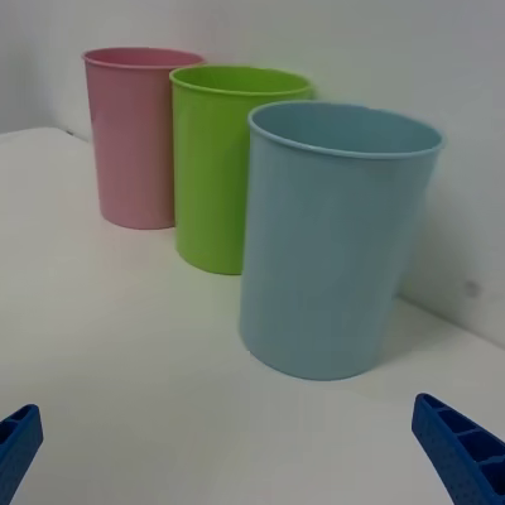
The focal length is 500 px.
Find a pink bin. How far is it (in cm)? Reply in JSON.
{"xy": [129, 102], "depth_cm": 61.5}
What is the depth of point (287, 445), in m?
0.405
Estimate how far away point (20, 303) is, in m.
0.547
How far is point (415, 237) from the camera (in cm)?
56.9
